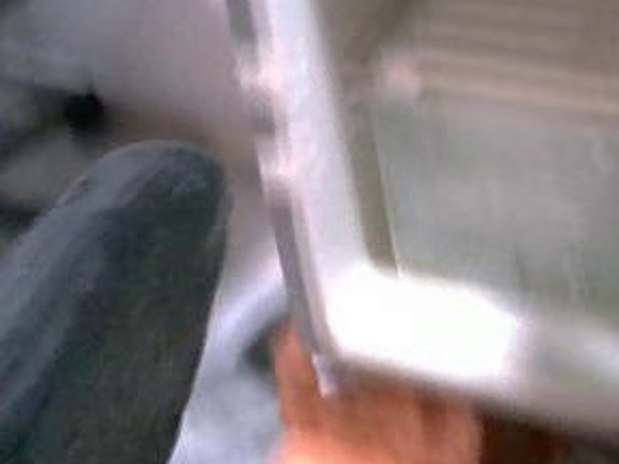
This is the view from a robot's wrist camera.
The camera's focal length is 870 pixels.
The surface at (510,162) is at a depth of 25.7 in.
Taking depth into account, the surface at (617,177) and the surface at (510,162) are 3.3 in apart.
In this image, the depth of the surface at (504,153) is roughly 25.5 in.
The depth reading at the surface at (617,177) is 24.2 in.
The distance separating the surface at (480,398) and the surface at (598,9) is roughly 13.0 in.
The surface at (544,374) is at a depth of 27.6 in.
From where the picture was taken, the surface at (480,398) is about 28.3 in away.
